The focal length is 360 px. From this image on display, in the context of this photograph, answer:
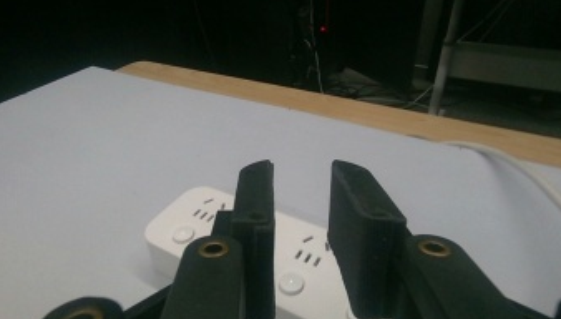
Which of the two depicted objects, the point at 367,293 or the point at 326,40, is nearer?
the point at 367,293

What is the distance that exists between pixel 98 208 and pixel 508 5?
6.394 ft

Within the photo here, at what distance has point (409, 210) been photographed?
30.8cm

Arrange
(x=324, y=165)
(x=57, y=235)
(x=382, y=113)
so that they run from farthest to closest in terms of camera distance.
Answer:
1. (x=382, y=113)
2. (x=324, y=165)
3. (x=57, y=235)

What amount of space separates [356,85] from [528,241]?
6.606 feet

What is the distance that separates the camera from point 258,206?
0.261 feet

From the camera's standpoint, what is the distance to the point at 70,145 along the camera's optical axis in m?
0.408

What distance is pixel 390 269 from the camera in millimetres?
77

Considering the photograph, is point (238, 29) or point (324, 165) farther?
point (238, 29)

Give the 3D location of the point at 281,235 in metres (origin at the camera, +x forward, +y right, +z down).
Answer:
(0.246, 0.000, 0.052)

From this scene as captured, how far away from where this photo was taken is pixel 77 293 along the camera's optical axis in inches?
9.54

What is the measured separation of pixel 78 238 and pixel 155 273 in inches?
3.21

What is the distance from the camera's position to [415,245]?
72 millimetres

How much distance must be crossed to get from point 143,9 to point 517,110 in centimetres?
178.1

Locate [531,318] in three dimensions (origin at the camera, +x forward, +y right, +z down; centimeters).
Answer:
(6.3, 4.3, 2.7)

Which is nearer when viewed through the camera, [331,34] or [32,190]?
[32,190]

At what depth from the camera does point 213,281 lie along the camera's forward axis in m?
0.060

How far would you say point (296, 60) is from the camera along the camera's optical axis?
203.0 cm

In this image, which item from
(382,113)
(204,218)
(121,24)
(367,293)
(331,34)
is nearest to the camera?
(367,293)

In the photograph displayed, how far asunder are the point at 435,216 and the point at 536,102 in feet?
6.174

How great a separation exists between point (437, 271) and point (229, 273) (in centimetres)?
3.6

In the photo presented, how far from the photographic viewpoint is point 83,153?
1.284 feet

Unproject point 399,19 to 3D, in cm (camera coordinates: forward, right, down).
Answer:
(181.1, 57.9, -68.8)
